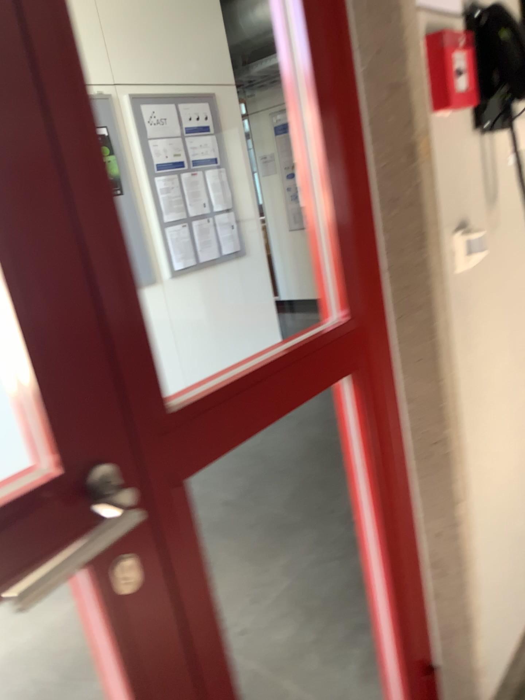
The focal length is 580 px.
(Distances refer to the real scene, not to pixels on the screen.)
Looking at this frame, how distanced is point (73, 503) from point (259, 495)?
2.13 metres

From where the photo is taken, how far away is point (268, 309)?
4988 millimetres

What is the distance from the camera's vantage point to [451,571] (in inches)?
47.4

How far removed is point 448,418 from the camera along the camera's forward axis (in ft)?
3.67

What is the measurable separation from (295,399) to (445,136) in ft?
2.09

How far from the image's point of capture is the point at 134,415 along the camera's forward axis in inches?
26.0

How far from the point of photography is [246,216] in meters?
4.68

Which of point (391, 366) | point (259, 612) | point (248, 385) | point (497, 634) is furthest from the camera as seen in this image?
point (259, 612)

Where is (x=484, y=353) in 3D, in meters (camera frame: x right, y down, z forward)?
(0.51, 0.01, 1.33)

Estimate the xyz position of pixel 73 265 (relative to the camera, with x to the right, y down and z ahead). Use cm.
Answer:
(-19, -8, 59)

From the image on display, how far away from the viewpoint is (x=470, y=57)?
1.12 meters

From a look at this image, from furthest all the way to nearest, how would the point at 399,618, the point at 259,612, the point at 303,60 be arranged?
the point at 259,612
the point at 399,618
the point at 303,60

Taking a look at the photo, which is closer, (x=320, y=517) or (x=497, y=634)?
(x=497, y=634)

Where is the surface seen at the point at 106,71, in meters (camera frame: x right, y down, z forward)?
(-0.97, -1.71, 3.57)

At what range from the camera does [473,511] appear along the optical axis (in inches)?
50.3

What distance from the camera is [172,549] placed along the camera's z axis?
2.33 ft

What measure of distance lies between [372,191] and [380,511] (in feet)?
1.96

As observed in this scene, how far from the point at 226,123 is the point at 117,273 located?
4154 mm

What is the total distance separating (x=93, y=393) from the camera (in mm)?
620

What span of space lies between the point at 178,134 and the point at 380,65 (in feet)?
11.0

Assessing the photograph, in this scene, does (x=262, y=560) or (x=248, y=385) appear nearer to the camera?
(x=248, y=385)

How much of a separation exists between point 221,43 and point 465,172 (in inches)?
152
